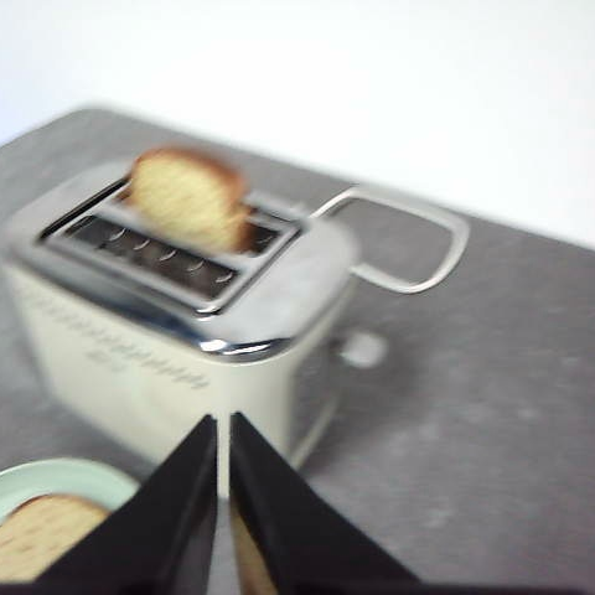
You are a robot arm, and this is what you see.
Is the width of the bread @ x=187, y=195 under 5 cm?
(A) No
(B) Yes
-> A
Is the bread @ x=187, y=195 down or up from the toaster @ x=154, y=334, going by the image?
(A) down
(B) up
-> B
select left or right: which way must the toaster @ x=154, y=334 move to be horizontally centred in the image?
(A) left
(B) right
-> B
